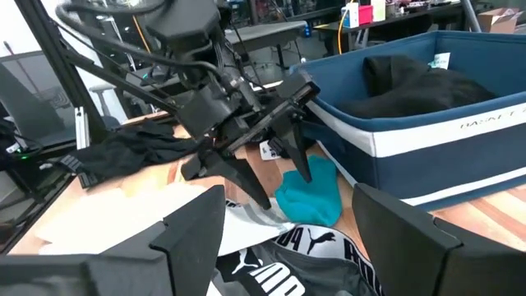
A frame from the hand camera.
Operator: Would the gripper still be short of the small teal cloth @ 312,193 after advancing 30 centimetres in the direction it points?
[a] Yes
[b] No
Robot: b
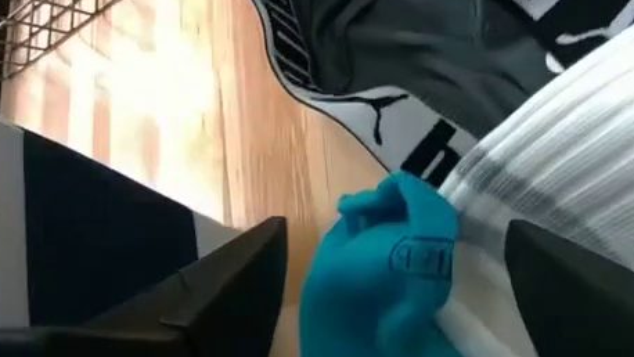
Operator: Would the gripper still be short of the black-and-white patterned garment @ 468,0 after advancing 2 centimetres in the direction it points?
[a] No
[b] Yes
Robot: b
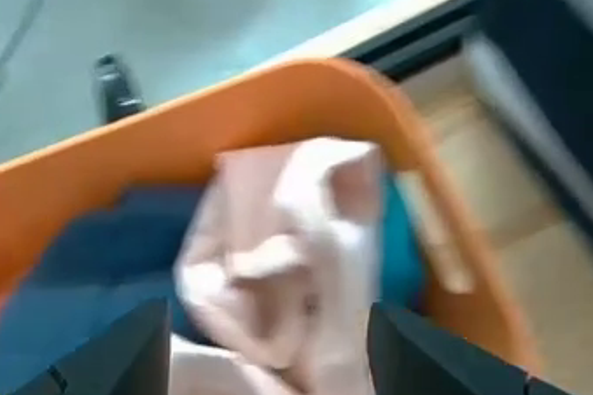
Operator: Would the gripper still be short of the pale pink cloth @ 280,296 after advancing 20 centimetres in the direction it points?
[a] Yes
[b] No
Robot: b
